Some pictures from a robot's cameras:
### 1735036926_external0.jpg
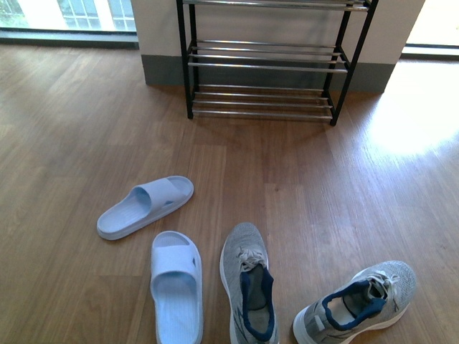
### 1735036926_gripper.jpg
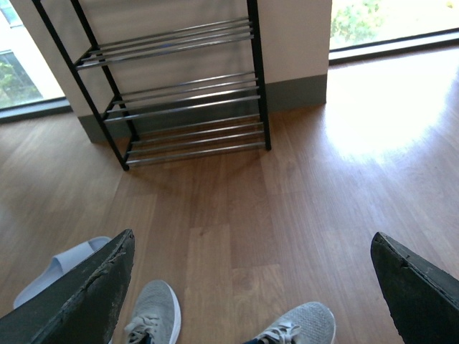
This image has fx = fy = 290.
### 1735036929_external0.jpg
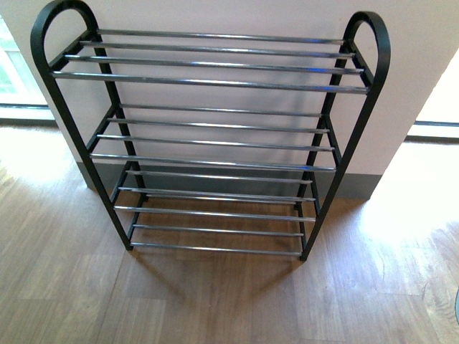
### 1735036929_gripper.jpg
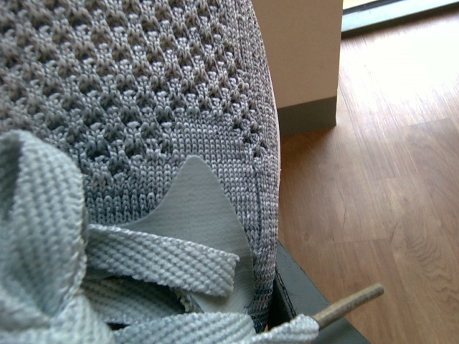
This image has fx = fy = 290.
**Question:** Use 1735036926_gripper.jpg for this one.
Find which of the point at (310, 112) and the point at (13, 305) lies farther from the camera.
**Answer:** The point at (310, 112)

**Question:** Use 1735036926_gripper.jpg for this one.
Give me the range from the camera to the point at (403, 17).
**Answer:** 1.286 metres

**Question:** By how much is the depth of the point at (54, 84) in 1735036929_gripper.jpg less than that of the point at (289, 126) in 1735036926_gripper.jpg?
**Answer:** 0.943 metres

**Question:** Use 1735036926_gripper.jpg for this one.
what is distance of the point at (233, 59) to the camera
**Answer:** 0.966 metres

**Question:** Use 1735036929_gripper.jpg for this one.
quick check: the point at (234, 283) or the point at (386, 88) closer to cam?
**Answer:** The point at (234, 283)

